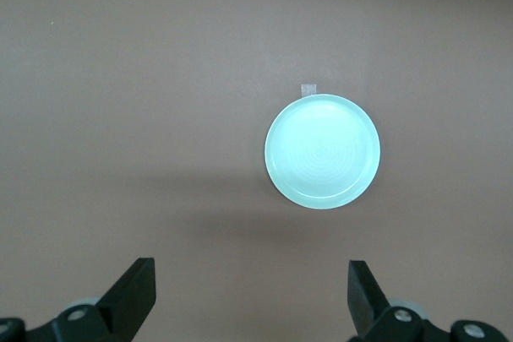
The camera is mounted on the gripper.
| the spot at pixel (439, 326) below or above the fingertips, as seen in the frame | below |
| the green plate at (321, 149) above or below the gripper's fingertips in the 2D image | above |
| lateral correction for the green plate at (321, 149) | right |
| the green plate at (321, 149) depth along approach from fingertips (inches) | 14.8 |
